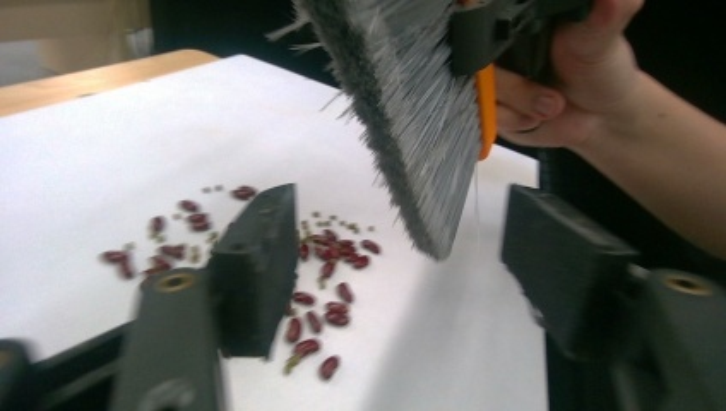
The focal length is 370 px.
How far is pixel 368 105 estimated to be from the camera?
0.105 meters

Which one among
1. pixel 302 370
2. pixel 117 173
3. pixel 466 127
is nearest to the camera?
pixel 466 127

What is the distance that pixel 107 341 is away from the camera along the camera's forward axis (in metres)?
0.066

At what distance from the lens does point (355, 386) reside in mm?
206

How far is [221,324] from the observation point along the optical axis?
0.250ft

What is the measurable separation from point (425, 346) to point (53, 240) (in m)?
0.250

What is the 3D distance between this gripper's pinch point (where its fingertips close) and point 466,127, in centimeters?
6.6

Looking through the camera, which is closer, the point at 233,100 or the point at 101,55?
the point at 233,100

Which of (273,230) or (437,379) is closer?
(273,230)

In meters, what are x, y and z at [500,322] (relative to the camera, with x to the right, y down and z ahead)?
(0.101, 0.085, 0.266)

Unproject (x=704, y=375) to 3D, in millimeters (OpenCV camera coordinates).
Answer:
(44, 22, 47)

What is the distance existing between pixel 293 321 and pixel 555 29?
218mm

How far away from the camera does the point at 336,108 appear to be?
1.712ft

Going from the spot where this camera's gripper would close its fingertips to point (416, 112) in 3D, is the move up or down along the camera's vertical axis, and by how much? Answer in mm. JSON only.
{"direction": "up", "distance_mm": 36}

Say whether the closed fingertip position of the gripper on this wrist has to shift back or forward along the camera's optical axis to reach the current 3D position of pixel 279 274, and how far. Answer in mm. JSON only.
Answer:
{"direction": "back", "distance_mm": 27}

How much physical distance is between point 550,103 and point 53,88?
50.8 centimetres

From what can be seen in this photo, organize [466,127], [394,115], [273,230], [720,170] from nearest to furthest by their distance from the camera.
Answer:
[273,230] → [394,115] → [466,127] → [720,170]

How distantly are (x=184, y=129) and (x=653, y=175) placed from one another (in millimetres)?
417

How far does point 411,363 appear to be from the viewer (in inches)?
8.83

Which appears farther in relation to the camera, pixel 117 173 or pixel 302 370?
pixel 117 173

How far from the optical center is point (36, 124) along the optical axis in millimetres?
337

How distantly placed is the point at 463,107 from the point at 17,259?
269 millimetres

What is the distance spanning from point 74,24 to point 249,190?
4.887 ft

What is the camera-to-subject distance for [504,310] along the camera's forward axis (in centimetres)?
27.6

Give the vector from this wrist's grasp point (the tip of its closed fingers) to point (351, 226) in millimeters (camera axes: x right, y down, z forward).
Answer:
(-19, 12, 202)

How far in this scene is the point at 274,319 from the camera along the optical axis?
0.084m

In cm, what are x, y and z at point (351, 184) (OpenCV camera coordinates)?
(-0.9, -2.0, 37.1)
